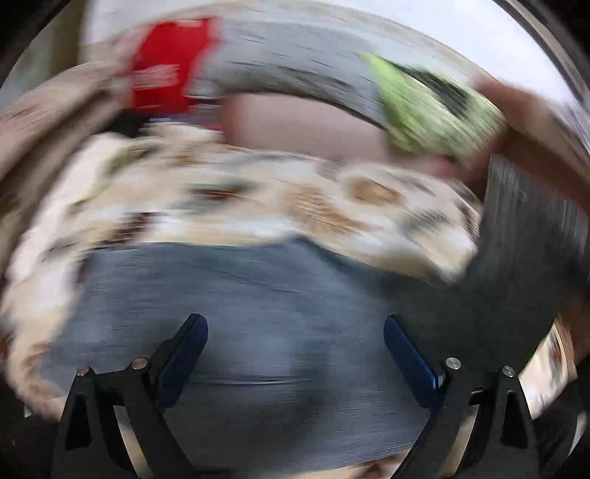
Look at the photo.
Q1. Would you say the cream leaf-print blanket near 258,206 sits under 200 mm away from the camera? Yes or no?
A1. No.

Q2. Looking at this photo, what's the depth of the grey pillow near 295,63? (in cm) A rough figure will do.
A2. 47 cm.

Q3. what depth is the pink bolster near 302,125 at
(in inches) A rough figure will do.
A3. 23 in.

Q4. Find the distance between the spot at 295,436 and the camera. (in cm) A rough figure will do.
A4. 13 cm.

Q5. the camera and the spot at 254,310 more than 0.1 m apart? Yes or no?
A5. Yes.

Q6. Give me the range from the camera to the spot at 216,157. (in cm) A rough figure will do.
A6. 51 cm.

